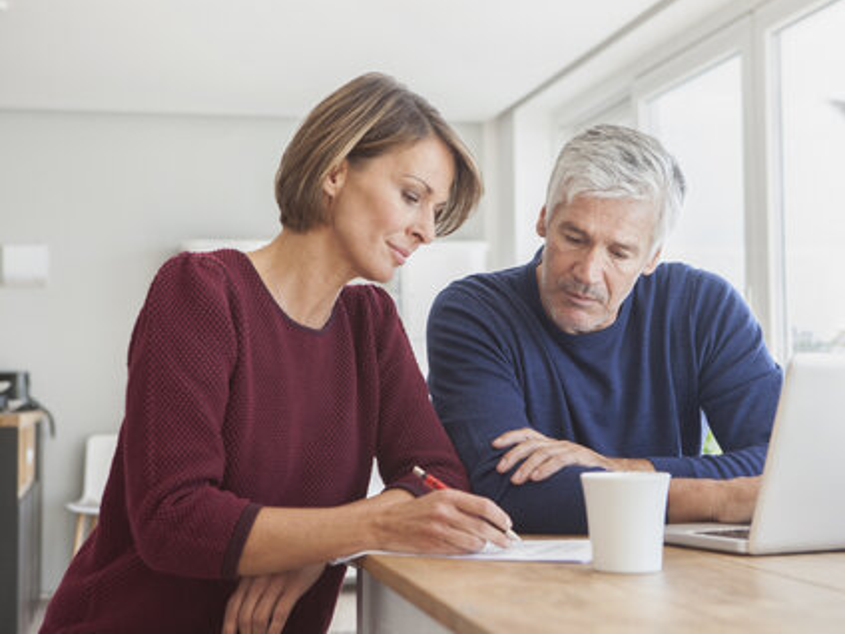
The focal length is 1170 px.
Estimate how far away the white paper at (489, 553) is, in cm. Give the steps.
Endpoints: (341, 558), (591, 556)
True size ≈ 27.7 cm
Size in pixels = √((591 - 341)² + (558 - 556)²) = 250 px
Depth = focal length · true size / size in pixels = 1170 · 27.7 / 250 = 129.6 cm
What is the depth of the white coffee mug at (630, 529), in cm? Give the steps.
Endpoints: (625, 472), (625, 573)
True size ≈ 10.0 cm
Size in pixels = 573 - 472 = 101 px
Depth = focal length · true size / size in pixels = 1170 · 10.0 / 101 = 115.8 cm
